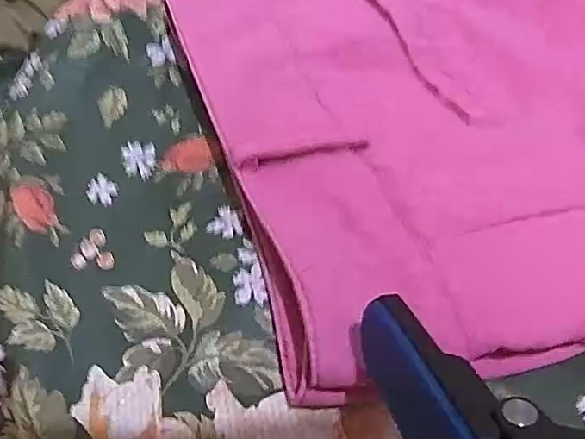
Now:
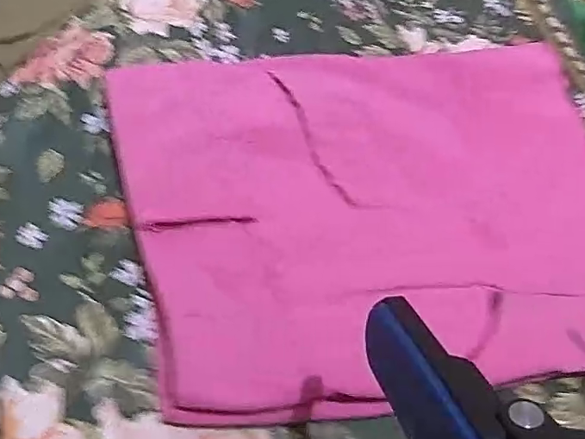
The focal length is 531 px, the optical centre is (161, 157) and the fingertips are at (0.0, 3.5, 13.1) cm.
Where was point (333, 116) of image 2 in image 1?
[427, 25]
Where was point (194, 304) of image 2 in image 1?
[314, 252]
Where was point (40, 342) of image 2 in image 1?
[128, 319]
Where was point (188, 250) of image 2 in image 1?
[298, 187]
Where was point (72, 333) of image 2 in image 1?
[166, 303]
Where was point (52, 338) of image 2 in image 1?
[142, 313]
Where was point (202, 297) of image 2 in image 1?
[323, 244]
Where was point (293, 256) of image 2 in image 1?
[419, 186]
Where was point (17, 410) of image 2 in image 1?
[104, 406]
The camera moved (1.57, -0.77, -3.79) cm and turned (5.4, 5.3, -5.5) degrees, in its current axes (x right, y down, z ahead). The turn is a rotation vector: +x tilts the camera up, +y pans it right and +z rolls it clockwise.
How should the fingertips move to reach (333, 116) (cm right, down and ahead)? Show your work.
Match in image 1: (427, 25)
Lens distortion: too large to triangulate
Estimated depth ~ 29.0 cm
Right of the camera ~ 9.8 cm
Down from the camera ~ -2.3 cm
From the fingertips = (right, down, depth) - fingertips = (9.8, -2.3, 29.0) - (0.0, 3.5, 13.1) = (9.8, -5.8, 15.9) cm
Between the fingers? no
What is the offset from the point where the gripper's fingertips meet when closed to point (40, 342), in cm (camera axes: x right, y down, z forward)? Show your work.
Match in image 1: (128, 319)
Lens distortion: too large to triangulate
Estimated depth ~ 19.3 cm
Right of the camera ~ -4.7 cm
Down from the camera ~ 7.2 cm
From the fingertips = (right, down, depth) - fingertips = (-4.7, 7.2, 19.3) - (0.0, 3.5, 13.1) = (-4.7, 3.7, 6.2) cm
Between the fingers? no
